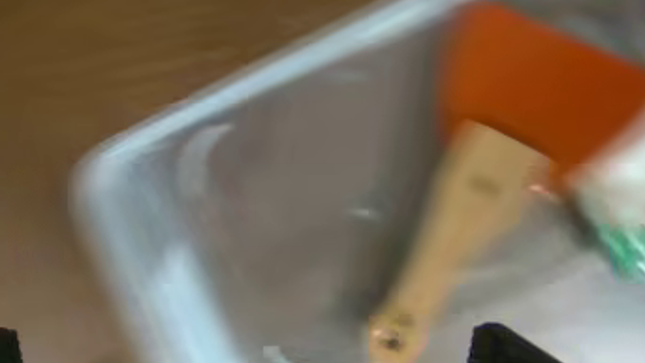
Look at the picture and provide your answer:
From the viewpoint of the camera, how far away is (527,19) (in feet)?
0.973

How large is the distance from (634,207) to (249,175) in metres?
0.184

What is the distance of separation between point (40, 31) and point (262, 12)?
0.357 feet

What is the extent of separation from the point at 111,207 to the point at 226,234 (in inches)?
2.36

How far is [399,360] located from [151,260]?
134 millimetres

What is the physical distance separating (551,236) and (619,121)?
78 millimetres

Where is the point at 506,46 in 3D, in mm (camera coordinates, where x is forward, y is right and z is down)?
(298, 86, -65)

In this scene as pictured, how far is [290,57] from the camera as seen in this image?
0.987ft

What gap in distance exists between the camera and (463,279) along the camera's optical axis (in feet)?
1.110

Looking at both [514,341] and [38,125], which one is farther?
[38,125]

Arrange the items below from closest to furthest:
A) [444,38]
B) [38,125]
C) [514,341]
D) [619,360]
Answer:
[514,341] → [38,125] → [444,38] → [619,360]

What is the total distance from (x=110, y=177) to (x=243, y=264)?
0.082 m

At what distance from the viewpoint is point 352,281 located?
0.329m

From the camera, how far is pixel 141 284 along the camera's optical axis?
312mm

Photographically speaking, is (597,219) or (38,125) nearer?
(38,125)

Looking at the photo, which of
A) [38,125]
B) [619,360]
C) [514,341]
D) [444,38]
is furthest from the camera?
[619,360]

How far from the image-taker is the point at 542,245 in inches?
13.44

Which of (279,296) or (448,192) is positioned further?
(279,296)

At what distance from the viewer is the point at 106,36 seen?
0.285 m

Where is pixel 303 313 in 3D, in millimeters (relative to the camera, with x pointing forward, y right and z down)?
(328, -11, 69)

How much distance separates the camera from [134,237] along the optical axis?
0.306 metres

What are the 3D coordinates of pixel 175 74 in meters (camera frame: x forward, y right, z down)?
(0.294, -0.073, -0.053)

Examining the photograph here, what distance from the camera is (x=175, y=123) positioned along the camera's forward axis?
298mm
